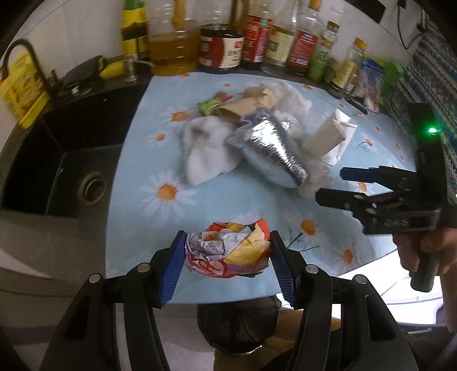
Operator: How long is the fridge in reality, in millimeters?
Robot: No fridge in view
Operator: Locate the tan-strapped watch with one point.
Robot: No tan-strapped watch visible
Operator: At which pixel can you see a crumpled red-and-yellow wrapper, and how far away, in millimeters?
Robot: 228,249, 93 mm
